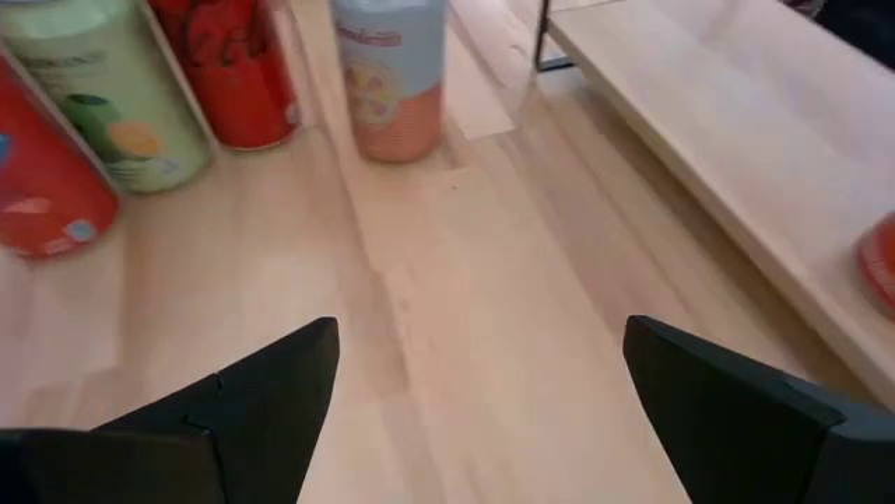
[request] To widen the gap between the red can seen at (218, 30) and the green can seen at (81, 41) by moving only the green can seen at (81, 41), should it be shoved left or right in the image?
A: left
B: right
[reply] A: left
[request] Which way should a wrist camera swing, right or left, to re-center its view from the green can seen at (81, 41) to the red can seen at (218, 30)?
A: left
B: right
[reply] B: right
